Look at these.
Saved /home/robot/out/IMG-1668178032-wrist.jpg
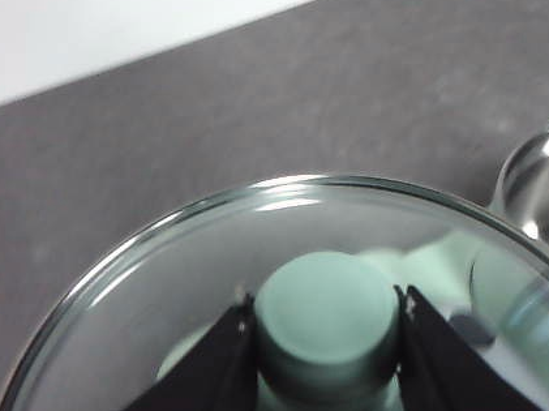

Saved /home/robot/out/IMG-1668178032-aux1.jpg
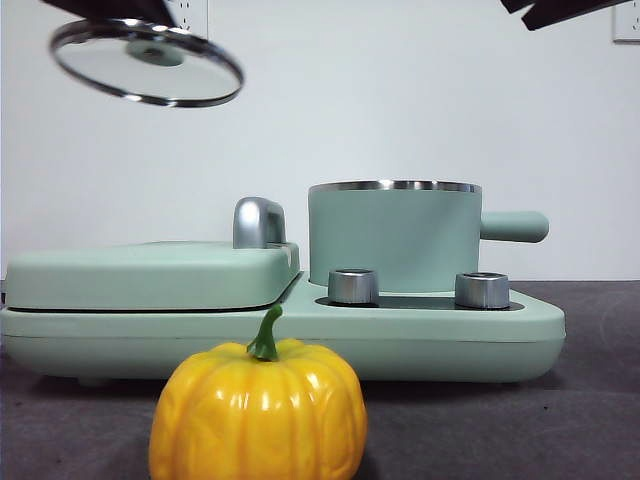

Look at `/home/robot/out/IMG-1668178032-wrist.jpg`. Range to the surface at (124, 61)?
about 625 mm

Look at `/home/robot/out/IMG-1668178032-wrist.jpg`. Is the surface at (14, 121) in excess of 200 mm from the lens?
yes

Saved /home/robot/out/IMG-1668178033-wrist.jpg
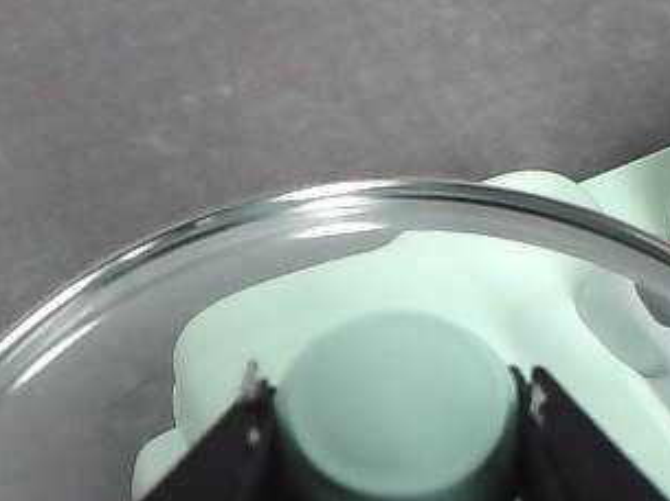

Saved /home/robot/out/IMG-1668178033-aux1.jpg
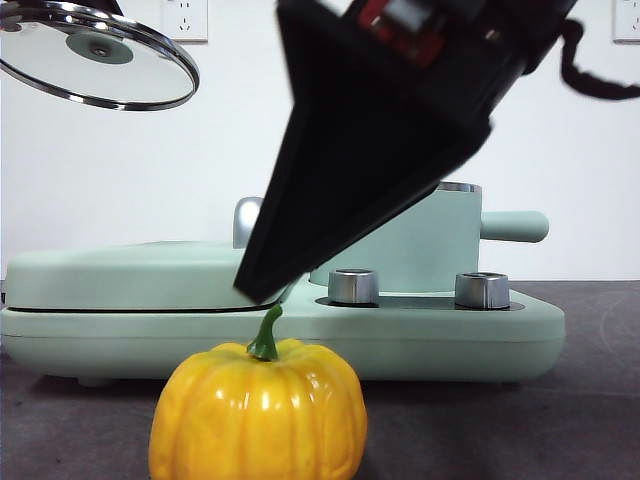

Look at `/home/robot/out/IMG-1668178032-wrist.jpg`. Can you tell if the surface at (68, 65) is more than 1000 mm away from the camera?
no

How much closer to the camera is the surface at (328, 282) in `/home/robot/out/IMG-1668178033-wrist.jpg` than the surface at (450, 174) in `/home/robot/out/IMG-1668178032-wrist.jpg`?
307 mm

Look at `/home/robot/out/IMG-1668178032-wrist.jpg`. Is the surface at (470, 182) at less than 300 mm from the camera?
no

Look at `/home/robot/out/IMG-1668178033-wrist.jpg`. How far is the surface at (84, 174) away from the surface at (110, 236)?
about 40 mm

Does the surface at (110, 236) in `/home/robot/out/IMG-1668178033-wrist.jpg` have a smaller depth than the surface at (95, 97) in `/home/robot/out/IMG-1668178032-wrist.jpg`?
yes

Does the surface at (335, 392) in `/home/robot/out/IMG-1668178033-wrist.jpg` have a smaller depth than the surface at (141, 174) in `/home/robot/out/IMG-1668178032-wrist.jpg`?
yes

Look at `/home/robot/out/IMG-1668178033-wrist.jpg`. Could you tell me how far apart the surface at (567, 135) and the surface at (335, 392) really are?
about 402 mm

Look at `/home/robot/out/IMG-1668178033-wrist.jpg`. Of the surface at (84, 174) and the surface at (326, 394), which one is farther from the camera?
the surface at (84, 174)

